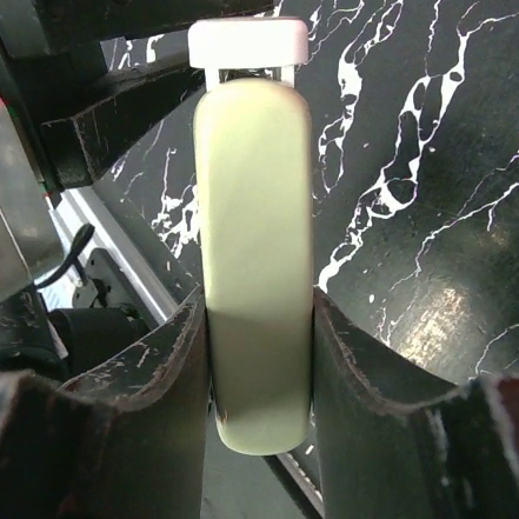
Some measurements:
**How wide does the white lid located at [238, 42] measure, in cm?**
1.1 cm

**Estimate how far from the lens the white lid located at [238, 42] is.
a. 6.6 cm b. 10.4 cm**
b.

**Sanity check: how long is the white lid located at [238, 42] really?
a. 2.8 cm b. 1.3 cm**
a.

